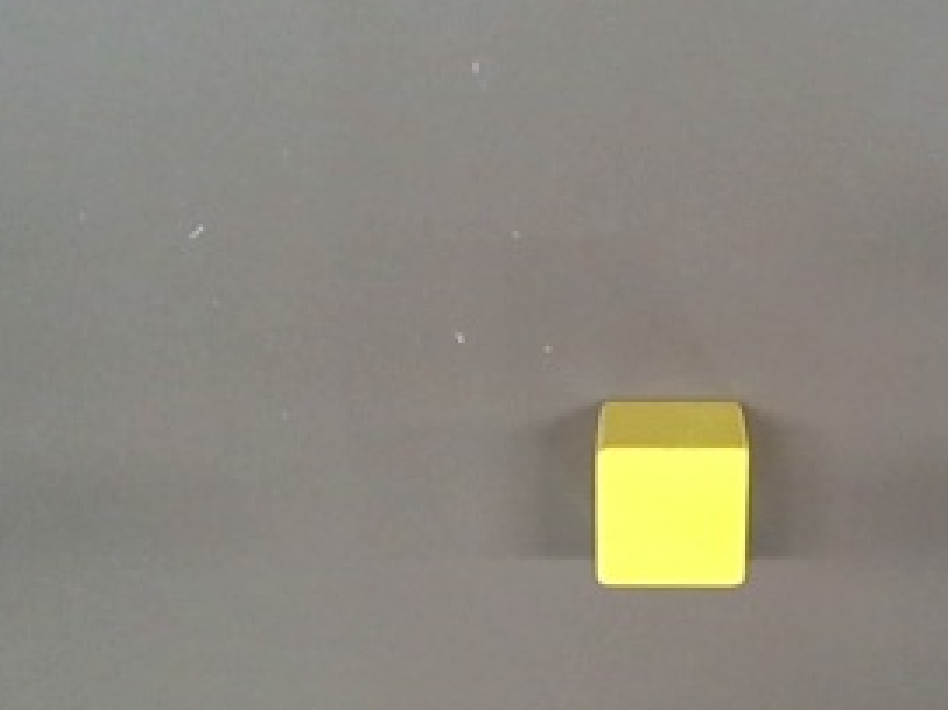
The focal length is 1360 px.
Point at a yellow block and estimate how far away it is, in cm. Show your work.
Location: (673, 456)
Endpoints: (671, 403), (671, 585)
Size in the image = 585 − 403 = 182 px
Real size ≈ 6.3 cm
Distance = focal length × real size / size in the image = 1360 × 6.3 / 182 = 47.1 cm
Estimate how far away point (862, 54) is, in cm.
43.5
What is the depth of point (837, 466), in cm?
48.6
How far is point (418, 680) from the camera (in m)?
0.523
